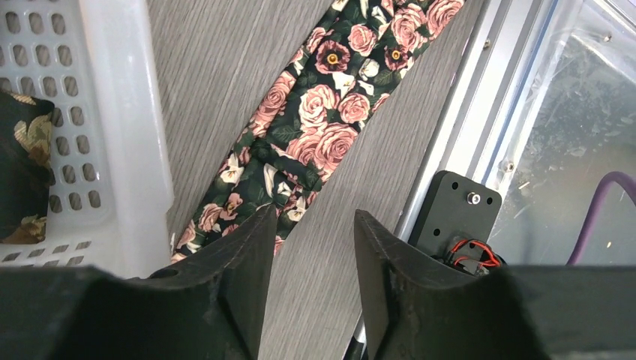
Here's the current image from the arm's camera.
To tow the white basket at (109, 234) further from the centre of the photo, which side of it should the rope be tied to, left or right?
left

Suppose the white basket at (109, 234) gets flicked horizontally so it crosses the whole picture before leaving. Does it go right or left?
right

